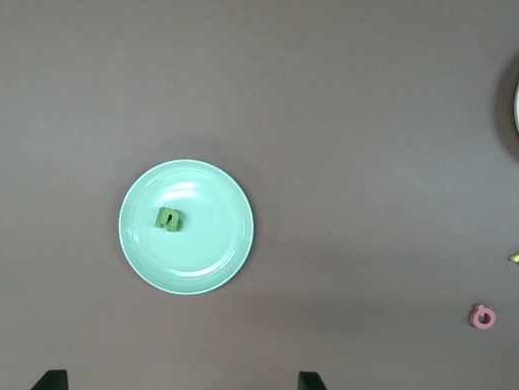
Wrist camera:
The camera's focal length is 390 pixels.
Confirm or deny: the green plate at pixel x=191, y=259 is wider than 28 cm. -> No
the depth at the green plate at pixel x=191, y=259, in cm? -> 60.3
